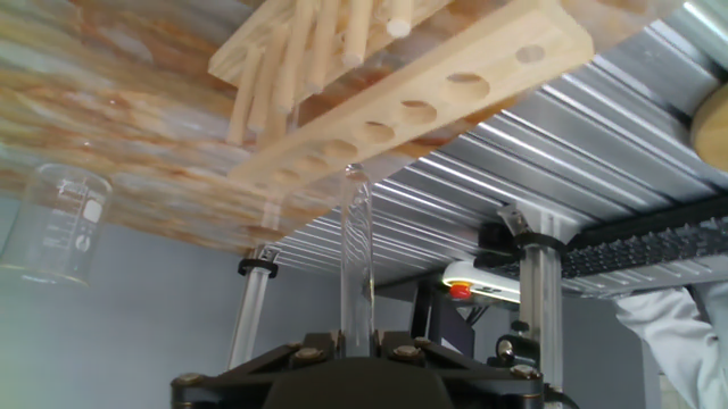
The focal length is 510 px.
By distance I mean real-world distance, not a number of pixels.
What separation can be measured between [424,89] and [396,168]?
271mm

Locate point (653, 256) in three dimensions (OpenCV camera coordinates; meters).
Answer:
(0.316, 0.062, 0.570)

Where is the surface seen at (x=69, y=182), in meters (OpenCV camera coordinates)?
(-0.329, -0.019, 0.571)

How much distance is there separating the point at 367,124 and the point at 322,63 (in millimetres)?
37

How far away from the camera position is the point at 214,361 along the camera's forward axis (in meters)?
0.98

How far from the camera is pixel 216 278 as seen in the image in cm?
101.3

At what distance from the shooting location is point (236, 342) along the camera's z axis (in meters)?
0.77

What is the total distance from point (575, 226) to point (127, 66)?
1.504 feet

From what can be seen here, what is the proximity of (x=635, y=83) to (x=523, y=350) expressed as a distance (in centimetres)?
26.9

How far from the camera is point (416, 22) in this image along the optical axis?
0.920ft

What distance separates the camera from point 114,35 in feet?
1.13

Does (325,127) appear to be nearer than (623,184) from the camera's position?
Yes

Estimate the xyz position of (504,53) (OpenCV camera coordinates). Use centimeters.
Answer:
(5.0, -5.3, 18.8)

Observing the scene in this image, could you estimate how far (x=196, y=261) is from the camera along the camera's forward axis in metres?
0.99

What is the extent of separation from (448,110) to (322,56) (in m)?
0.06

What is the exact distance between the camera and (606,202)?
0.50 metres

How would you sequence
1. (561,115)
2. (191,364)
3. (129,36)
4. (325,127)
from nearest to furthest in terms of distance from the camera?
(325,127) < (129,36) < (561,115) < (191,364)

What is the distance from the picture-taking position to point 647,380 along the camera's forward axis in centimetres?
163.4

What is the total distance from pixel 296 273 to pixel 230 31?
2.643ft

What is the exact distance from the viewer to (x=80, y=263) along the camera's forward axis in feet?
1.84

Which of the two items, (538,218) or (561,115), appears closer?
(561,115)

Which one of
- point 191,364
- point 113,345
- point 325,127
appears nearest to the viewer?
point 325,127

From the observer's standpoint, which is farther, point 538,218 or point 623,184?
point 538,218
